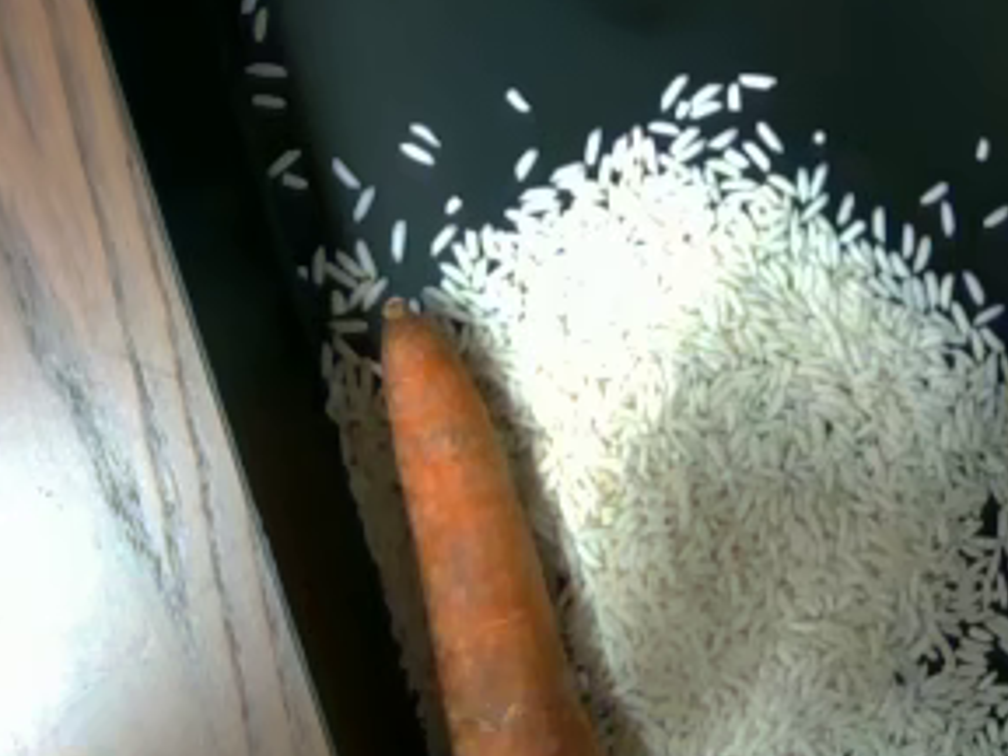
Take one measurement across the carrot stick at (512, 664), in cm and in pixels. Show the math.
Actual span ~ 2.0 cm
Endpoints: (443, 685), (561, 650)
Span in the image = sqrt((561 - 443)**2 + (685 - 650)**2) = 123 px
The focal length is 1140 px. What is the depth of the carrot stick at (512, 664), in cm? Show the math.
Distance from the camera = focal length * actual span / span in the image = 1140 * 2.0 / 123 = 18.5 cm
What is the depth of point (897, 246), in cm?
21.5
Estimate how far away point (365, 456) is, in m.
0.205
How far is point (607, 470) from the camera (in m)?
0.209
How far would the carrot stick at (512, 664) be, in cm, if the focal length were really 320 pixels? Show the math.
Distance from the camera = focal length * actual span / span in the image = 320 * 2.0 / 123 = 5.2 cm
